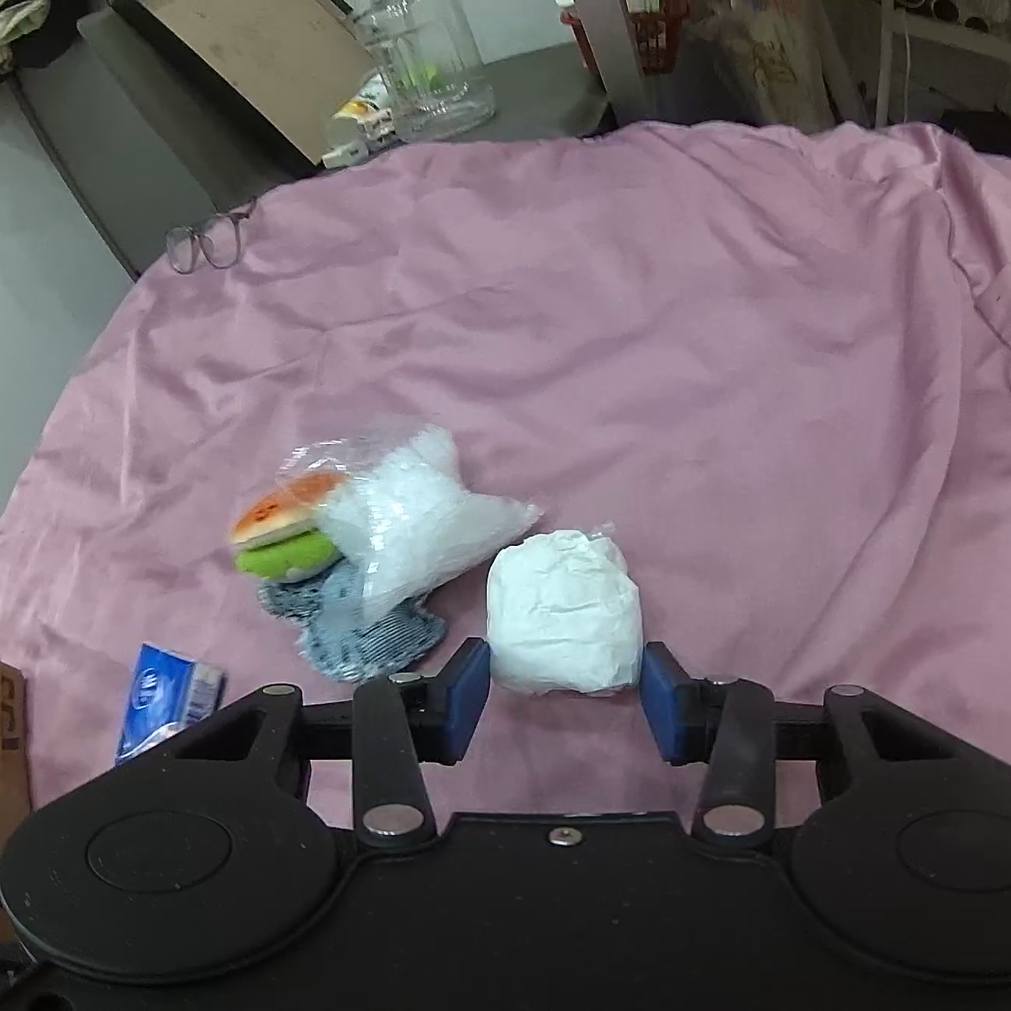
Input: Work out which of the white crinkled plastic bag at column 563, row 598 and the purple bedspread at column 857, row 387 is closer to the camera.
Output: It looks like the white crinkled plastic bag is nearer.
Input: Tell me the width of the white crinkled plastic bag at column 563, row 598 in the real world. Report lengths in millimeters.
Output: I'd say 38 mm.
